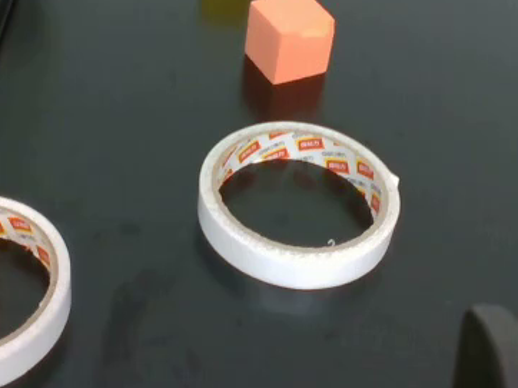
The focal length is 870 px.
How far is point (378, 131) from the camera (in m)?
0.468
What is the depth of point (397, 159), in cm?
45.2
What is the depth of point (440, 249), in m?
0.407
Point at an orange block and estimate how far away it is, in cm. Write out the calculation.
Location: (291, 30)
Edge pixels: (245, 46), (333, 27)
Span in pixels = sqrt((333 - 245)**2 + (46 - 27)**2) = 90 px
True span ~ 5.3 cm
Depth = focal length * true span / span in pixels = 870 * 5.3 / 90 = 51.2 cm
